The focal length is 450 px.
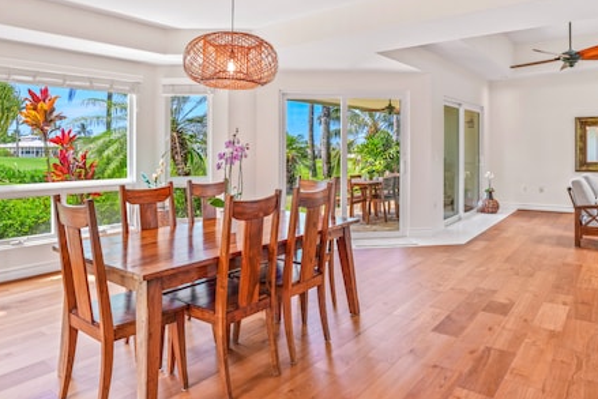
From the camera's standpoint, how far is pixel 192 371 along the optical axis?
2617mm

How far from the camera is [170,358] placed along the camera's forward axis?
2577 millimetres

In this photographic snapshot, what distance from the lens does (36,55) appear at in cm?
426

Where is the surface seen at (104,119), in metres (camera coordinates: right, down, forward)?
(-2.20, -0.91, 4.99)

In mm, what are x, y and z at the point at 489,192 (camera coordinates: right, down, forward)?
(3535, -143, 8436)

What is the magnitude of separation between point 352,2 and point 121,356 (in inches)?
129

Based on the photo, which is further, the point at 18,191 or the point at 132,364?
the point at 18,191

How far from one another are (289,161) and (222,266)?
355 cm

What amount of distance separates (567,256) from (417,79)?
280cm

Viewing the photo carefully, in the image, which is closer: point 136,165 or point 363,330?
point 363,330

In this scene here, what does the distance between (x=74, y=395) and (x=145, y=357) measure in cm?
67

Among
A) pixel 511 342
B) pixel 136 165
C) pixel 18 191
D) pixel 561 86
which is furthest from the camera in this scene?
pixel 561 86

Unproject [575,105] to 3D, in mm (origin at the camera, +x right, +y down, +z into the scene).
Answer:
(4990, -1711, 8126)

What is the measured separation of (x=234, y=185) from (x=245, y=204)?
3411 mm

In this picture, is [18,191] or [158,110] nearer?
[18,191]

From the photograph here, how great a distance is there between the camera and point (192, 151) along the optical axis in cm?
549

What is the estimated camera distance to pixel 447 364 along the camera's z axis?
8.80 feet

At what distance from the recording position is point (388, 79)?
5.92 meters

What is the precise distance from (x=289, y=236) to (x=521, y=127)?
763 centimetres

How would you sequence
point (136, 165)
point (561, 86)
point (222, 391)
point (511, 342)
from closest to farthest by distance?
point (222, 391), point (511, 342), point (136, 165), point (561, 86)

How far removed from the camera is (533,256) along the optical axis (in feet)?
17.1

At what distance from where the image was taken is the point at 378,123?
601 cm

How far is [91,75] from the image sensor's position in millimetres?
4701
